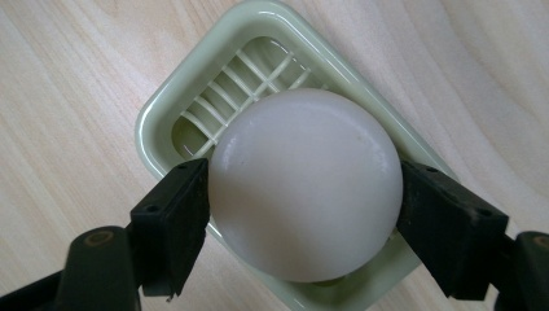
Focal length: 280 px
Q: Estimate the camera's range to the round white soap bar.
A: Maybe 74 mm.
Q: Could you tell me the width of the round white soap bar?
A: Somewhere near 54 mm.
